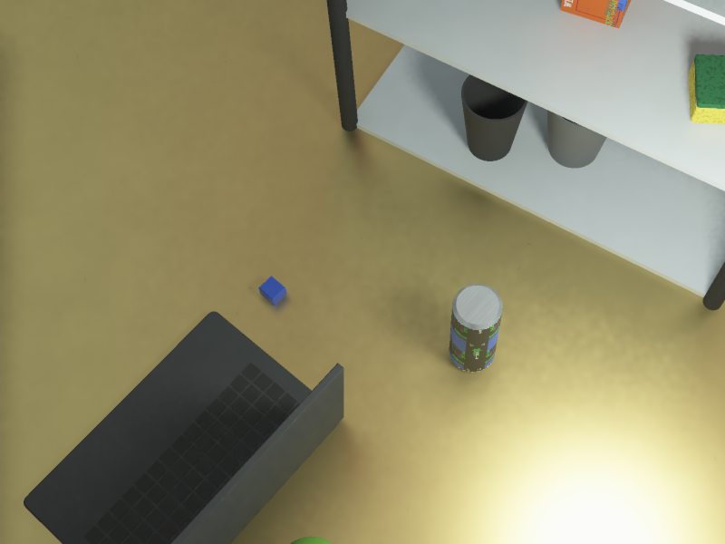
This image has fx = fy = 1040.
**Question:** Is the block seen at [273, 290] less than 0.68 m out from the lens? True or false?
**Answer:** False

**Question:** Depth order question: does the can seen at [475, 326] come after the cup seen at [494, 106] going away from the camera? True or false?
**Answer:** False

**Question:** Could you estimate how far the laptop seen at [190, 447] is from the camera, in m? Number only.
**Answer:** 1.17

**Question:** Which is the more faraway one, the spot at [97, 158] or the spot at [226, 453]?
**Answer:** spot at [97, 158]

**Question:** depth from camera for the spot at [411, 441]
Give it in m. Number only.
**Answer:** 1.17

**Question:** Estimate the distance from the camera to the spot at [207, 335]. Give it in m. Number only.
**Answer:** 1.23

